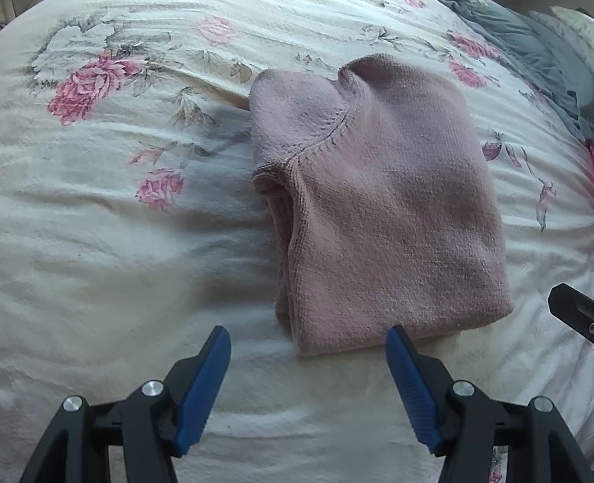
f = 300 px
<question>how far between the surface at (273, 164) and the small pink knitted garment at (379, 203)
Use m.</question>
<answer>0.085</answer>
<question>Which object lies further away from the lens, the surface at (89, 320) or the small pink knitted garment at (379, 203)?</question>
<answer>small pink knitted garment at (379, 203)</answer>
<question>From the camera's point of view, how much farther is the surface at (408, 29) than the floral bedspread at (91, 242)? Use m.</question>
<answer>0.279</answer>
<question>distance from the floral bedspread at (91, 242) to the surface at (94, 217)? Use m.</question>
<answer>0.021</answer>
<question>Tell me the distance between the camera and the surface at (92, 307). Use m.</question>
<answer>0.170</answer>
